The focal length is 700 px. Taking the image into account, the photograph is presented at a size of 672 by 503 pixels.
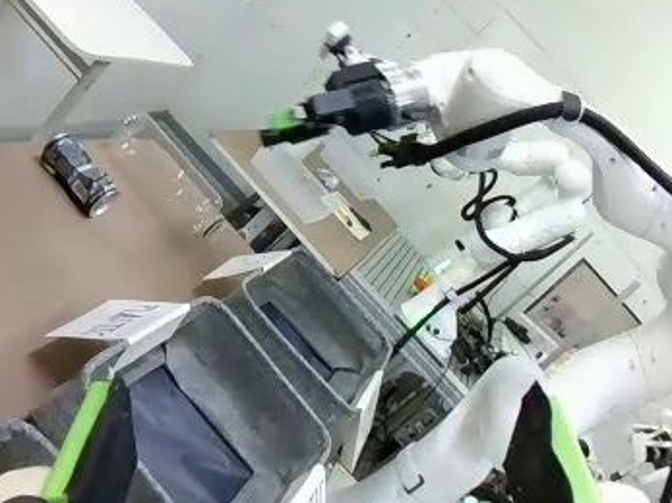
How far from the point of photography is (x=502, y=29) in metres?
2.75

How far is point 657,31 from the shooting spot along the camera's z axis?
2630 mm

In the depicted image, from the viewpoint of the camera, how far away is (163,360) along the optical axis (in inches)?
31.10

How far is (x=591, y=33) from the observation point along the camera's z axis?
268.2 cm

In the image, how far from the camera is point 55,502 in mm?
96

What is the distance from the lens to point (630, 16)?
2640 mm

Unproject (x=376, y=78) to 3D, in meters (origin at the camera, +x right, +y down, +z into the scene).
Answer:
(0.053, -0.217, 0.858)

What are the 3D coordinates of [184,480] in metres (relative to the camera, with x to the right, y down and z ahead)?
(-0.154, 0.237, 0.682)

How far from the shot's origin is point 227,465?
2.488 ft

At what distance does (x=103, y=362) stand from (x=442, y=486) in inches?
22.04

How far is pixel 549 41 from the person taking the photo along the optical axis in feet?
8.92

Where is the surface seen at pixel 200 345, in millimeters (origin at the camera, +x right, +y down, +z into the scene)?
(-158, 110, 803)

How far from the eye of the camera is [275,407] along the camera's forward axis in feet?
2.62
